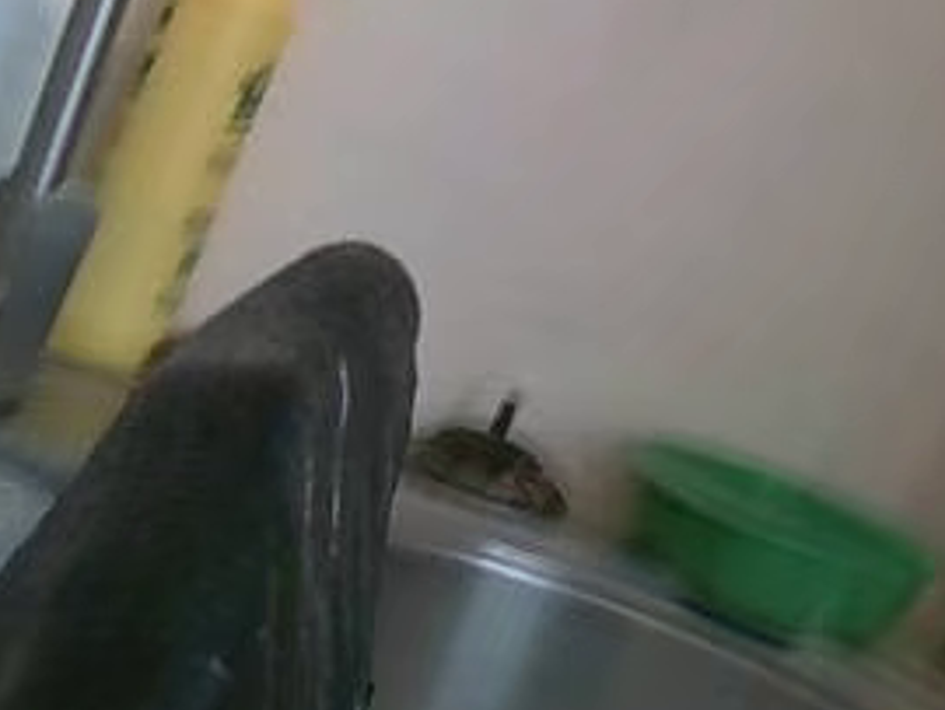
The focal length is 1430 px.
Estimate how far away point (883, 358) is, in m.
0.736
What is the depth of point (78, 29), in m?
0.479
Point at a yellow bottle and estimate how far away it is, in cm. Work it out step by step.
Position in the image: (176, 117)
Edge pixels: (125, 101), (237, 158)
Apparent size = sqrt((237 - 125)^2 + (158 - 101)^2) = 126 px
Actual size ≈ 4.9 cm
Depth = focal length * actual size / apparent size = 1430 * 4.9 / 126 = 55.6 cm
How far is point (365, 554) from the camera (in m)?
0.079
